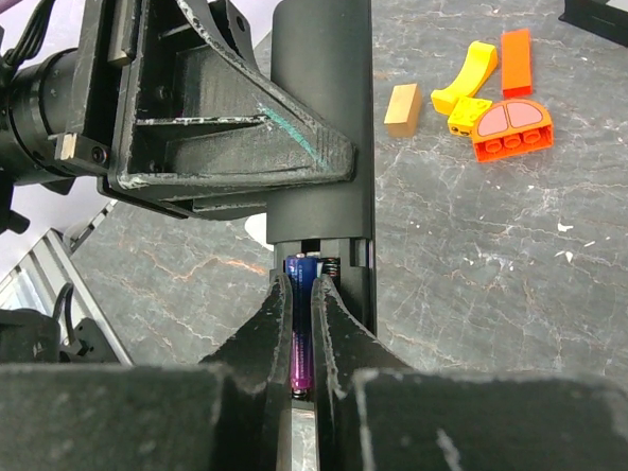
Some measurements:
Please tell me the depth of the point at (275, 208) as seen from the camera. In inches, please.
6.4
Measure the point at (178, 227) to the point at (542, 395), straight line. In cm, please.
56.1
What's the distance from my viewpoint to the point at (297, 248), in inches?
6.1
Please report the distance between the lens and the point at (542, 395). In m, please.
0.033
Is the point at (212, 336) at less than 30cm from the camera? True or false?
false
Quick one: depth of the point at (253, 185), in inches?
6.1
